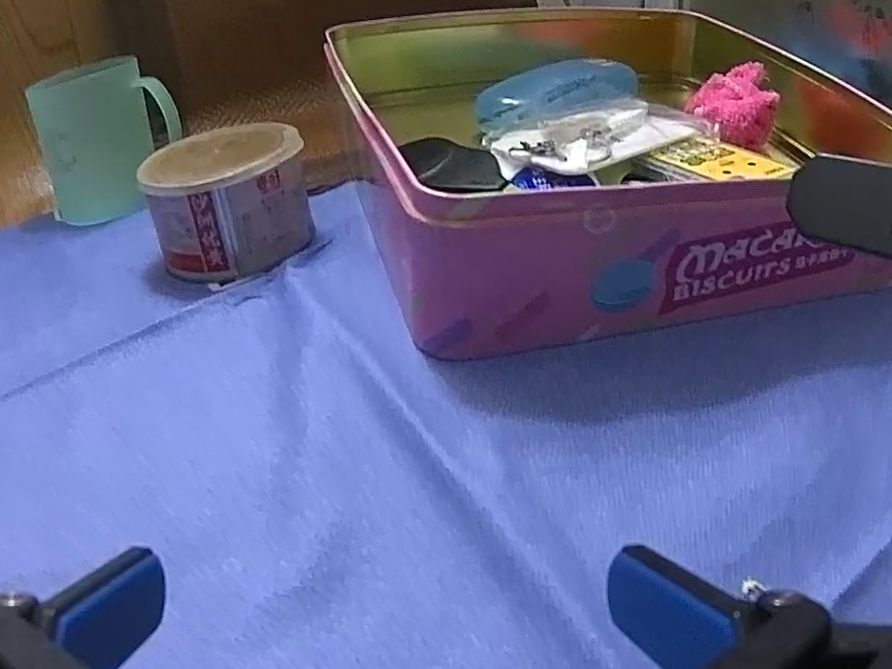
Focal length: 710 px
Operator: Compared to 0.1 m, is the round canister at pixel <227, 199> wider? Return a boolean.
Robot: False
Operator: What depth does the camera see the round canister at pixel <227, 199> at?
Robot: 0.310 m.
Operator: What distance separates the pink tin from the camera?
Robot: 0.249 m.
Operator: Distance between the round canister at pixel <227, 199> and the pink tin at pixel <486, 273> please
Robot: 0.133 m.
